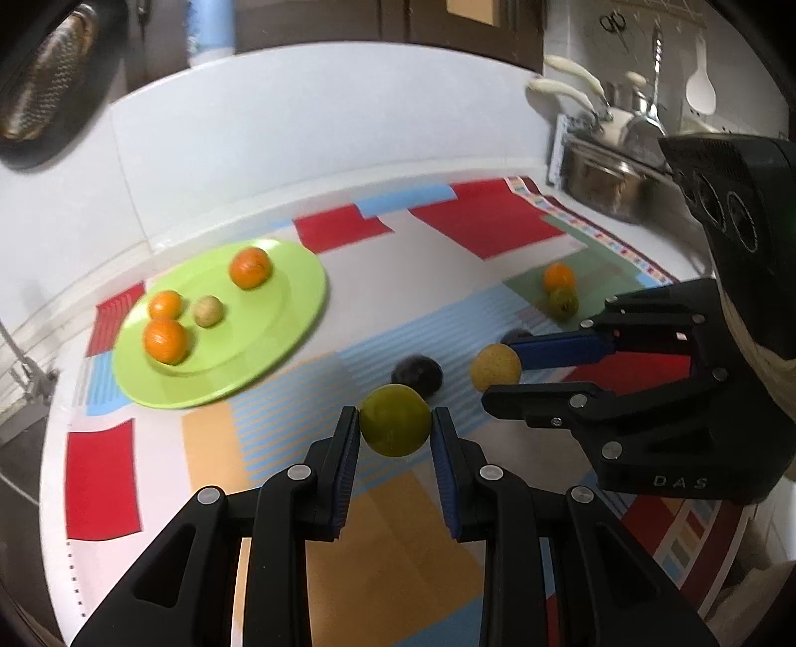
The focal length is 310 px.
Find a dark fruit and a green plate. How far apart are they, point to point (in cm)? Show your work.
Dark fruit: pixel (418, 372), depth ≈ 17.1 cm
Green plate: pixel (266, 320), depth ≈ 23.3 cm
Offset in the image plane ≈ 12.2 cm
Depth offset = 23.3 − 17.1 = 6.2 cm
Distance = √(offset in the image plane² + depth offset²) = √(12.2² + 6.2²) = 13.7 cm
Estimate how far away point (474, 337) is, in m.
0.22
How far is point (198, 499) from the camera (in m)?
0.06
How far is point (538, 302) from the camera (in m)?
0.25
